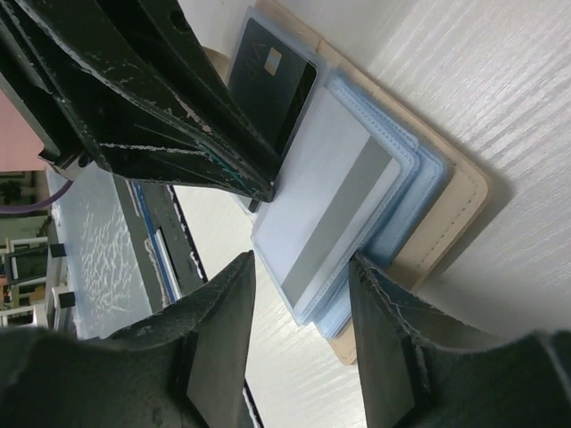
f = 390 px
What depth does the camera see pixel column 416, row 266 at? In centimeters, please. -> Pixel column 416, row 266 sits about 13cm away.
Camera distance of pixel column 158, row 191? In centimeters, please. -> Approximately 34cm.
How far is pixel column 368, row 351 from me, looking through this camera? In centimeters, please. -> Roughly 9cm.
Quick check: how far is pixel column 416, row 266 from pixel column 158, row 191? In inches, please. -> About 10in.
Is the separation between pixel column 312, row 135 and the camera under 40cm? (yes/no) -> yes
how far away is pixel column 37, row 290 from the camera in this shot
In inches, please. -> 173in, roughly.
